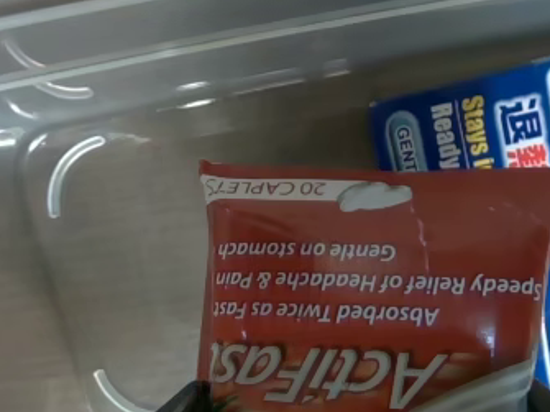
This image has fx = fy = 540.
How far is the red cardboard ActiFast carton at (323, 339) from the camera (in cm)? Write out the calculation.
True span ≈ 5.2 cm
Edge pixels: (201, 338), (538, 343)
Span in pixels = √((538 - 201)² + (343 - 338)²) = 337 px
Distance = focal length × true span / span in pixels = 540 × 5.2 / 337 = 8.3 cm
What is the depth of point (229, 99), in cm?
16.9
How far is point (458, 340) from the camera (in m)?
0.080
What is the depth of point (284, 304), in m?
0.084
